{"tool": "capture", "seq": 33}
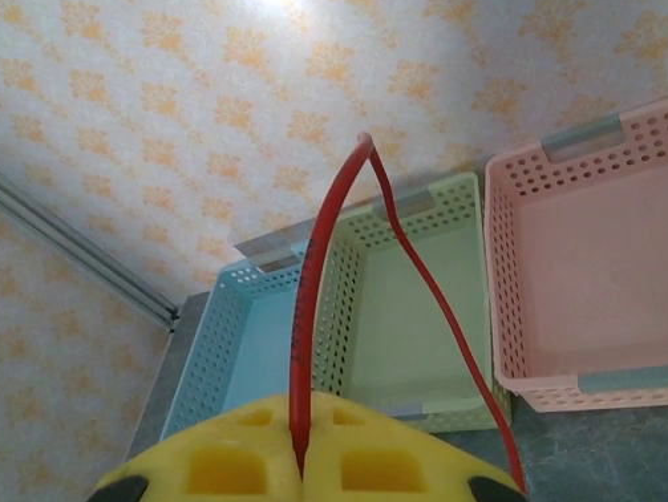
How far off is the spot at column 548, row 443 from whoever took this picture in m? around 0.488m
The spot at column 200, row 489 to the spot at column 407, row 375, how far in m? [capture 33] around 0.559m
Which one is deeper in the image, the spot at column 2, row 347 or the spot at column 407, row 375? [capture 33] the spot at column 2, row 347
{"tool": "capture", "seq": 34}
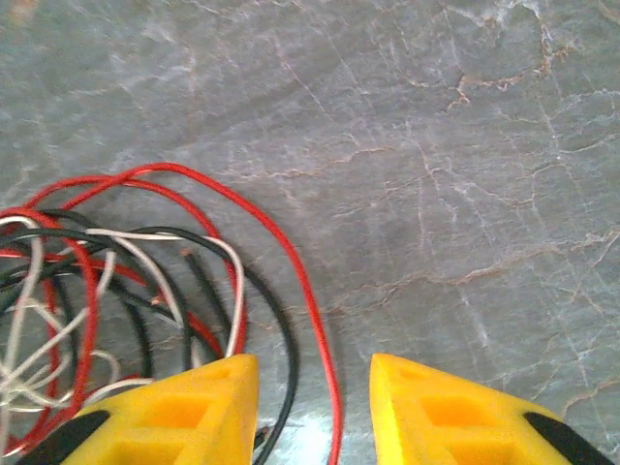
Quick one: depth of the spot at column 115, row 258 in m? around 0.153m
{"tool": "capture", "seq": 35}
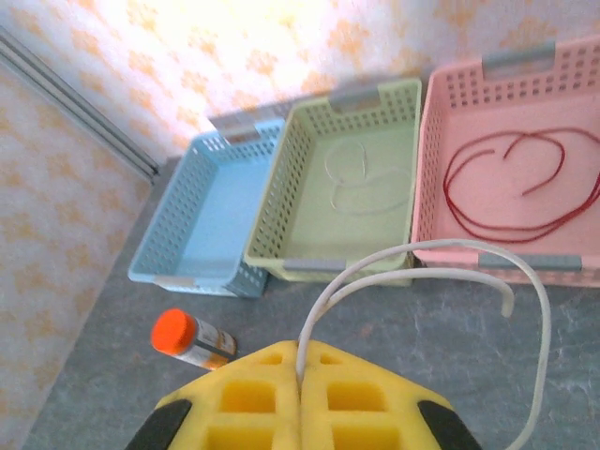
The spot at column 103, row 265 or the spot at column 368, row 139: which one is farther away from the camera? the spot at column 103, row 265
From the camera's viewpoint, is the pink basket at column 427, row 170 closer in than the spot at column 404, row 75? yes
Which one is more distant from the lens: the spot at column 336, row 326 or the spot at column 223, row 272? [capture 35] the spot at column 223, row 272
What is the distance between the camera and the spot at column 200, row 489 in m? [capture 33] around 0.071m
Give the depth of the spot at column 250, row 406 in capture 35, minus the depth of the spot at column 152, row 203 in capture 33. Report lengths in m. -0.715m
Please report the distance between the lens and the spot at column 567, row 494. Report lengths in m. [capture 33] around 0.457m
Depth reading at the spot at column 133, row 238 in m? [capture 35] around 0.753m
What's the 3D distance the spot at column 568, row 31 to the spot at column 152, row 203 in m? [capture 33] around 0.601m
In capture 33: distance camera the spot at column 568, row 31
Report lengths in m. around 0.498m
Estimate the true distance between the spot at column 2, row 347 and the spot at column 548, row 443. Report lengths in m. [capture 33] around 0.741m
